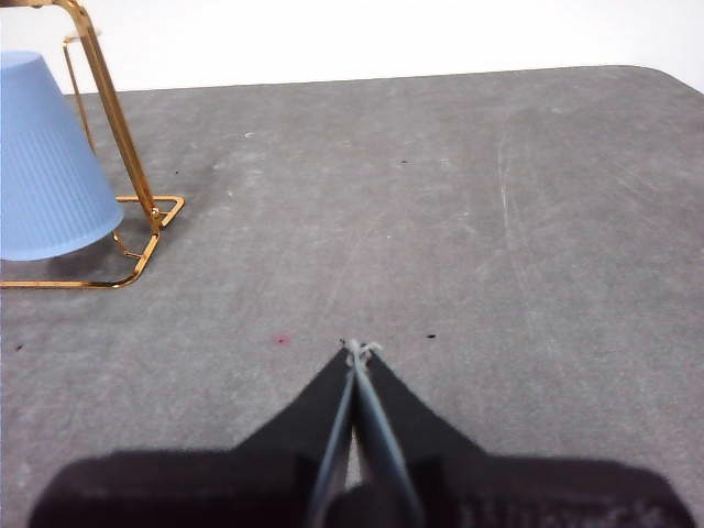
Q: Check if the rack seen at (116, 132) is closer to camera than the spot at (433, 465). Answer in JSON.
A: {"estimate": false}
